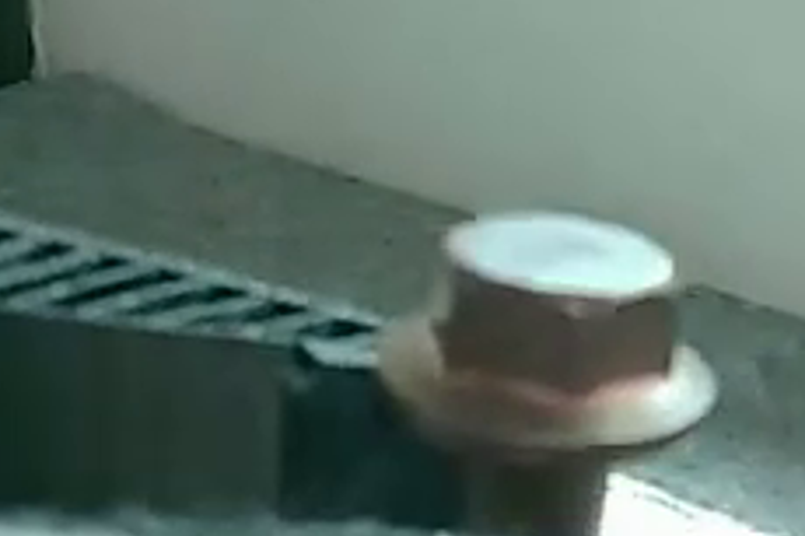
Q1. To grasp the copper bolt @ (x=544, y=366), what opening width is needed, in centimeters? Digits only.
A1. 1.7

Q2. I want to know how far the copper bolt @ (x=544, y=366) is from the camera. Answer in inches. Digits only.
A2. 3.8

